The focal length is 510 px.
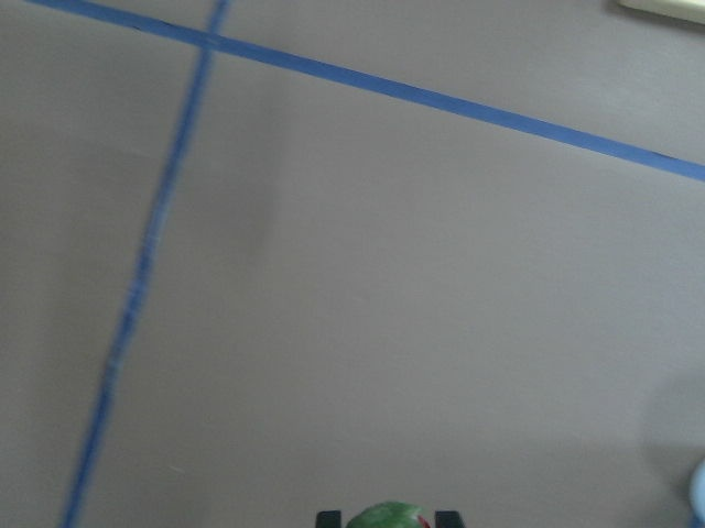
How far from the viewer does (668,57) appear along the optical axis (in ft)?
1.071

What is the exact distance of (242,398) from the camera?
33.0 cm

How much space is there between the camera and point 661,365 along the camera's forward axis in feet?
1.091

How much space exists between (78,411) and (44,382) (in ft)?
0.095

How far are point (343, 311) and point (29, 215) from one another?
209mm

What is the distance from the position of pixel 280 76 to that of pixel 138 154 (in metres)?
0.103

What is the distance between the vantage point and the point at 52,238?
32.6 cm

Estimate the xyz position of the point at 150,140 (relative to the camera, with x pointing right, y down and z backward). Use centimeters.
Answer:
(-12.9, -8.1, -32.5)

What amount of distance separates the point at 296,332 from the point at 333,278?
0.042m

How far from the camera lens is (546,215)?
329 millimetres

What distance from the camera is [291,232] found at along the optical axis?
12.91 inches

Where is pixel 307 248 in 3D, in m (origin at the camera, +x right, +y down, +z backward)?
(-0.029, -0.012, -0.328)

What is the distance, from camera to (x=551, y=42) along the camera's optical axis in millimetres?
326

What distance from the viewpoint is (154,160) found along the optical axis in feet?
1.069

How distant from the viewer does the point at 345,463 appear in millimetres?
332

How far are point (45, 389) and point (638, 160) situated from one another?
0.408 meters

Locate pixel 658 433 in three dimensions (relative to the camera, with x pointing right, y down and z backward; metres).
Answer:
(0.199, 0.109, -0.334)

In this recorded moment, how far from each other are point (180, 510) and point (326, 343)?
0.145 meters
